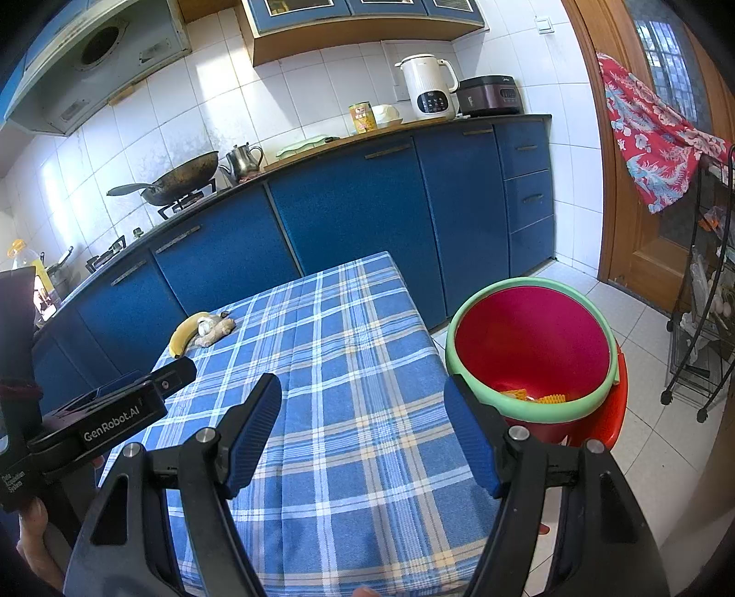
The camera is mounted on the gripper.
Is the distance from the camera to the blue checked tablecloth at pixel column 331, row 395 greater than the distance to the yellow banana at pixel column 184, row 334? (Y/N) N.
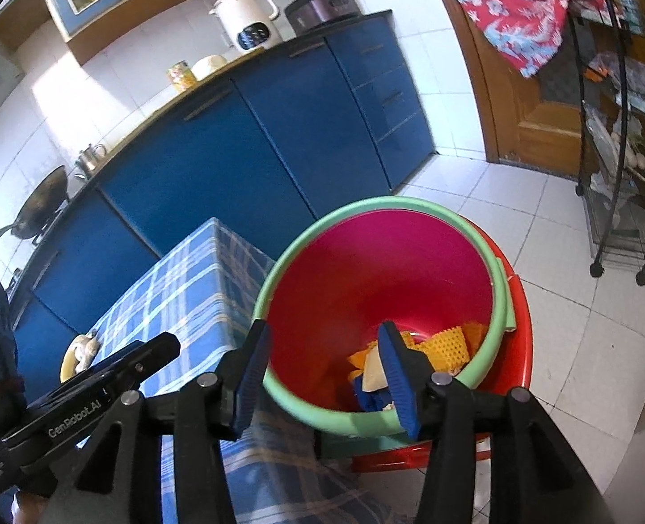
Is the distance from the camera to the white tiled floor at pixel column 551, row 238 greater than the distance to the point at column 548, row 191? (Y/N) N.
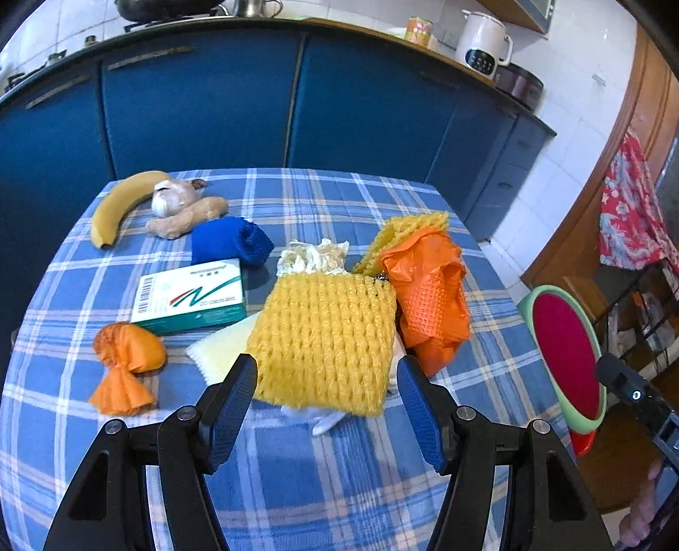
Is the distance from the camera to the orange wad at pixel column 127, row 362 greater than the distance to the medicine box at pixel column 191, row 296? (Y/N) N.
